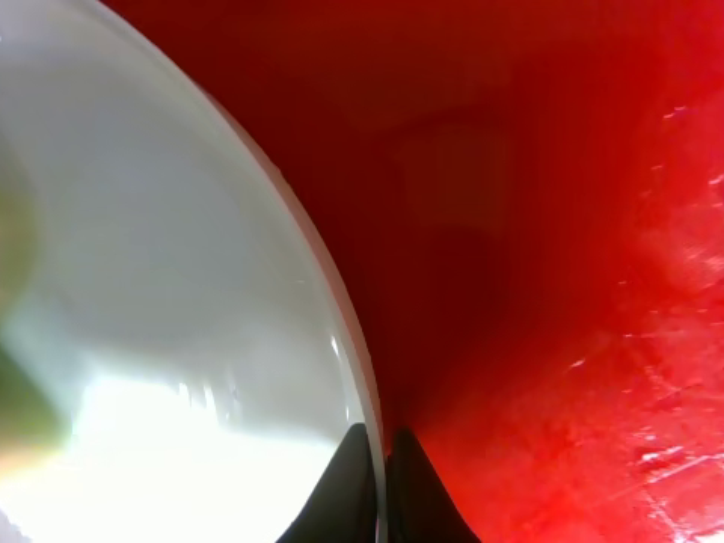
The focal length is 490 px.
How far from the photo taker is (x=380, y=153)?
3.62 inches

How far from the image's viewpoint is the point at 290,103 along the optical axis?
96 mm

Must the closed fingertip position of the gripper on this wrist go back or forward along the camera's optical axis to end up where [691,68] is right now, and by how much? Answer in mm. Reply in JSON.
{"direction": "back", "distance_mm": 24}

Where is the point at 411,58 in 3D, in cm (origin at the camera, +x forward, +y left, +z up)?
(8.5, -0.9, 3.7)

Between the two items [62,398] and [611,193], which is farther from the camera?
[62,398]

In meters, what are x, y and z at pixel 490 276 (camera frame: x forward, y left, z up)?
(0.091, -0.024, -0.001)

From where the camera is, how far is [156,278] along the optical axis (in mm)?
120

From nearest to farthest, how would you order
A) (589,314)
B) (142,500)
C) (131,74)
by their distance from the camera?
(589,314) → (131,74) → (142,500)

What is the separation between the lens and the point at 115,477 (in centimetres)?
13.9

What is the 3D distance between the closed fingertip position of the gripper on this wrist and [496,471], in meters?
0.03

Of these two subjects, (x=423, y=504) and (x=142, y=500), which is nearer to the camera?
(x=423, y=504)

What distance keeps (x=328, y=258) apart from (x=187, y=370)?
1.95 inches

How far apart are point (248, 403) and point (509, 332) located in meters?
0.07

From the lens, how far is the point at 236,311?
115 mm

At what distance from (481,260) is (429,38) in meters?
0.04

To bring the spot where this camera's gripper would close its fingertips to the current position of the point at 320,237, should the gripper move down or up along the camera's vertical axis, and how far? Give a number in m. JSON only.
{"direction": "up", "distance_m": 0.042}

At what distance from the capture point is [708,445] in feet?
0.28

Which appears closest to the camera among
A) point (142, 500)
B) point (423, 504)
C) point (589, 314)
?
point (423, 504)

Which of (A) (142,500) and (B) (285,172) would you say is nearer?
(B) (285,172)

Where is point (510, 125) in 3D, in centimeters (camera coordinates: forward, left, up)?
(8.2, -2.5, 2.5)

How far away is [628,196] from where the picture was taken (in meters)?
0.08

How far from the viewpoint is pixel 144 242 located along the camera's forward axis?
11.9 cm

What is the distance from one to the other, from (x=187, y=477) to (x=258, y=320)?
0.05 metres

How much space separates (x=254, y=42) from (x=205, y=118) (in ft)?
0.07

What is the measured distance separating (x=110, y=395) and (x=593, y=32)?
0.458 ft

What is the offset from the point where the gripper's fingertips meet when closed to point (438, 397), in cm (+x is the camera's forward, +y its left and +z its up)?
(0.7, -1.3, 0.8)

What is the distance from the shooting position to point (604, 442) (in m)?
0.09
